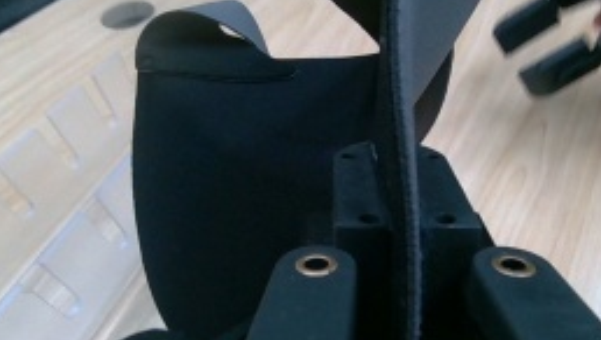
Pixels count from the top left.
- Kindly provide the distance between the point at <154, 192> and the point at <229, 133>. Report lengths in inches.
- 1.4 inches
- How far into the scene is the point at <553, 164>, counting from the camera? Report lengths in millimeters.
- 317 millimeters
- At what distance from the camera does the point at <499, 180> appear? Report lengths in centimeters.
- 31.3 centimeters
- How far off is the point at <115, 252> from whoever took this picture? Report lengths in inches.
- 10.9 inches
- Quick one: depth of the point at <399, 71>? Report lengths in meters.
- 0.079 meters
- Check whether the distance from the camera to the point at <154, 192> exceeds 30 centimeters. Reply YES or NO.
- NO
